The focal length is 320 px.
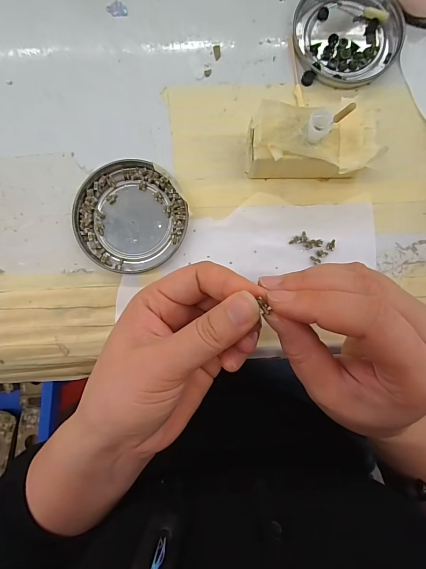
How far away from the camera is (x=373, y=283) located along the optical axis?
0.457 feet

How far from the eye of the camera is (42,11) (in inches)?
10.02

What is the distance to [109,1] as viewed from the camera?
25.4 centimetres

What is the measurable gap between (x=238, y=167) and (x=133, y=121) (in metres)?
0.086

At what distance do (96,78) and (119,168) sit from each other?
2.91 inches

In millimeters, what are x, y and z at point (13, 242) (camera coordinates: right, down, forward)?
(-146, -31, 244)

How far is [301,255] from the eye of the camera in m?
0.233

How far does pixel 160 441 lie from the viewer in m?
0.179

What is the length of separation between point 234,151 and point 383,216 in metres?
0.120

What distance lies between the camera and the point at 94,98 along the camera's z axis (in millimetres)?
250

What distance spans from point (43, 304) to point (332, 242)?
0.210 m

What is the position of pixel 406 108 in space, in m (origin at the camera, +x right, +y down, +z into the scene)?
(0.144, -0.130, 0.237)

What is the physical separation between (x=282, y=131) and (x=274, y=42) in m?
0.093

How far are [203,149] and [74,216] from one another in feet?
0.344

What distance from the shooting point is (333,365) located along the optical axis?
15.7cm

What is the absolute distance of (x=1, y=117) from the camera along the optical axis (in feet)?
0.820

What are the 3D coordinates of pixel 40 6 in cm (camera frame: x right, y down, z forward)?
(-13.0, -21.1, 25.4)

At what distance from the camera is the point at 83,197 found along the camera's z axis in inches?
9.35
